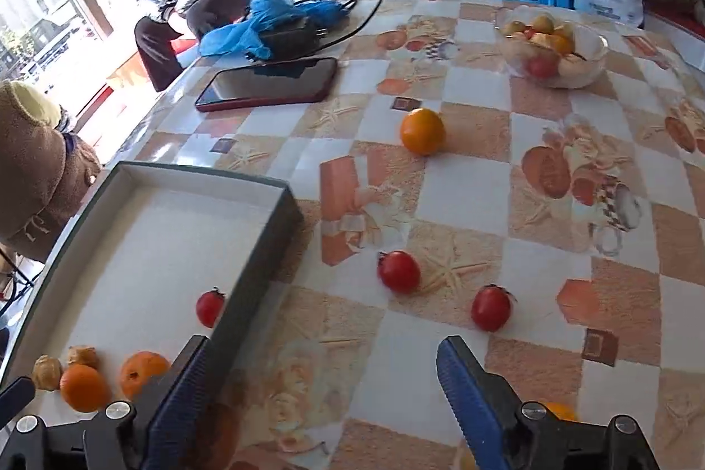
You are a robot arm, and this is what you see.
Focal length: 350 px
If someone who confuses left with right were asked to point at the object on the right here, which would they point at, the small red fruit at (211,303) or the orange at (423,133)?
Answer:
the small red fruit
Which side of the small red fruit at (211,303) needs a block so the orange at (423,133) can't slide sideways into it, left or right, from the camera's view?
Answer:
right
